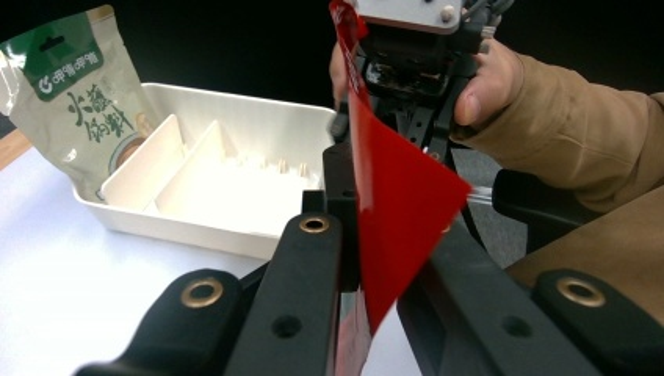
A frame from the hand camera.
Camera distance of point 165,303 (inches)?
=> About 2.3 in from the camera.
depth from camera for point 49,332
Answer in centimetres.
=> The depth is 26.6 cm.
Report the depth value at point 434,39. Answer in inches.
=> About 6.8 in from the camera.
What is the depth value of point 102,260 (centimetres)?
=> Close to 31.5 cm.
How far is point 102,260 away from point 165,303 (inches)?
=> Roughly 12.7 in.
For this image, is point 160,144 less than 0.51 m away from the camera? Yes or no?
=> Yes
